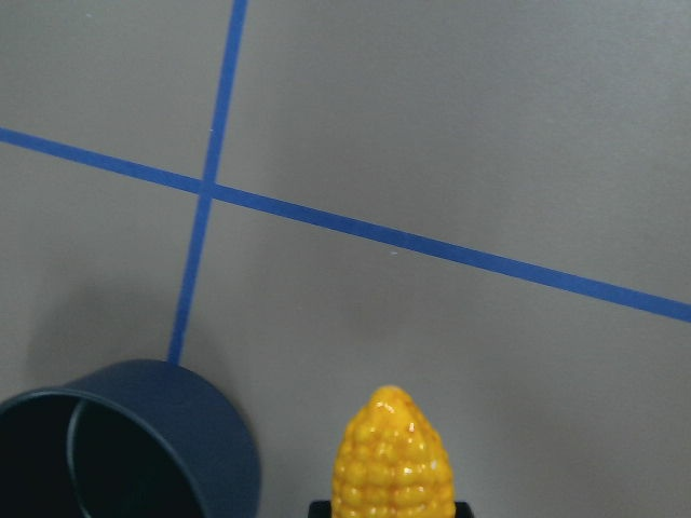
At which pixel can you see the corn, and how far away, in m? Not visible? Then just say 'NOT_FOUND'.
(391, 459), 0.147 metres

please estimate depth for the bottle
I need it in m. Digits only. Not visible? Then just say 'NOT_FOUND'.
NOT_FOUND

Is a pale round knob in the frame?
no

